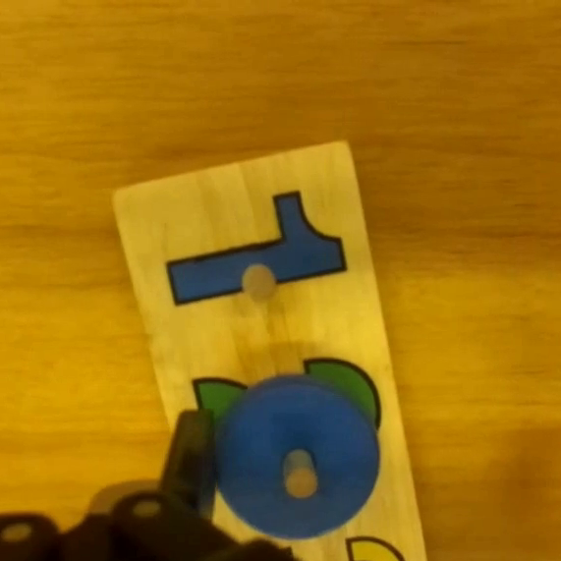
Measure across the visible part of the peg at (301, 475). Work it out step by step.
Physical size ~ 1.0 cm
Opposite edges: (301, 450), (301, 498)
Size in pixels = 498 - 450 = 48 px
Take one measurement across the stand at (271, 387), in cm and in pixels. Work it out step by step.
Physical size ~ 5.7 cm
Opposite edges: (164, 409), (392, 364)
Size in pixels = sqrt((392 - 164)**2 + (409 - 364)**2) = 232 px
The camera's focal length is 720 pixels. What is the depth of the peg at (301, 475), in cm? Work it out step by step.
Distance from the camera = focal length * physical size / size in pixels = 720 * 1.0 / 48 = 15.0 cm
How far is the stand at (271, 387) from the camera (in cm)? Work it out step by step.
Distance from the camera = focal length * physical size / size in pixels = 720 * 5.7 / 232 = 17.7 cm
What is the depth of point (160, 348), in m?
0.17
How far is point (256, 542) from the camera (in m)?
0.10
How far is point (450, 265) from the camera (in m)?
0.18
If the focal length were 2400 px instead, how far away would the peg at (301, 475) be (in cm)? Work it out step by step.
Distance from the camera = focal length * physical size / size in pixels = 2400 * 1.0 / 48 = 50.0 cm
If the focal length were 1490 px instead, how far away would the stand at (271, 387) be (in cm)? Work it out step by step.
Distance from the camera = focal length * physical size / size in pixels = 1490 * 5.7 / 232 = 36.6 cm
